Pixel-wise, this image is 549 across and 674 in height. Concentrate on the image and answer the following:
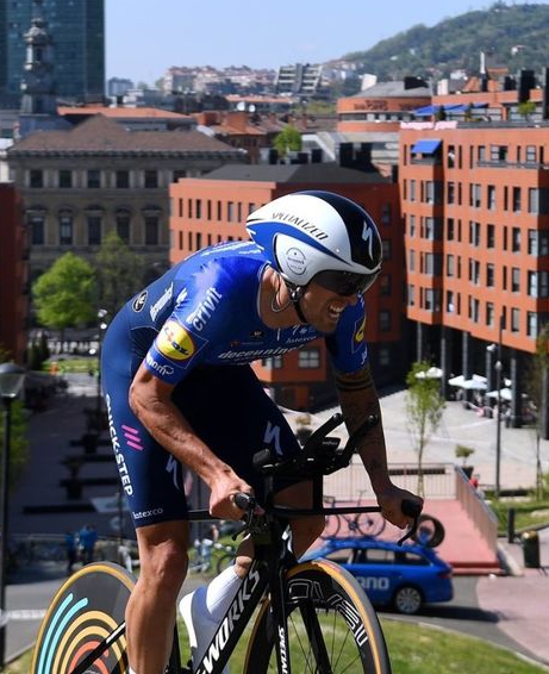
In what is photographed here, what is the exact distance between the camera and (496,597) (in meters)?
44.1

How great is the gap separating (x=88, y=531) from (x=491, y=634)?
448 inches

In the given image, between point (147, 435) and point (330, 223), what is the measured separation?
107cm

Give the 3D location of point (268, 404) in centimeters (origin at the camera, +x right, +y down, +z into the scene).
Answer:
(-2, 25, 676)

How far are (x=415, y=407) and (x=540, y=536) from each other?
14587 mm

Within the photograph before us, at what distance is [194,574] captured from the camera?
2097 centimetres

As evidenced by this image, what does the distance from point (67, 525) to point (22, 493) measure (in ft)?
36.5

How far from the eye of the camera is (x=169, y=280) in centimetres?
650

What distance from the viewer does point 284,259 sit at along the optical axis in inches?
243

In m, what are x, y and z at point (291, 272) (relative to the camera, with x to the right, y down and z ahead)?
(0.06, -0.22, 6.16)

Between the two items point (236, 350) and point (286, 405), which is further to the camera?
point (286, 405)

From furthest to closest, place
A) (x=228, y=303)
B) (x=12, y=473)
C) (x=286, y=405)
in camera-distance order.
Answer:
(x=12, y=473), (x=286, y=405), (x=228, y=303)

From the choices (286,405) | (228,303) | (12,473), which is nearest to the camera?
(228,303)

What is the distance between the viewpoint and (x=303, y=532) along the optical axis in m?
6.57

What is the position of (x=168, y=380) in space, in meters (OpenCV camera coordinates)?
(-0.36, 0.15, 6.31)

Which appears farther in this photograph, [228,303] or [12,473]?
[12,473]

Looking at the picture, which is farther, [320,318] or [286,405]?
[286,405]

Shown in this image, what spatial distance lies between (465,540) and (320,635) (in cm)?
4695

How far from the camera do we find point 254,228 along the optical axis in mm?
6332

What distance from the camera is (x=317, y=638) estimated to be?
6277 mm

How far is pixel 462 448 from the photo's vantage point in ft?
250

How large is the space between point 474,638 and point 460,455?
42973mm

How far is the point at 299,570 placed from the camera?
6391 mm
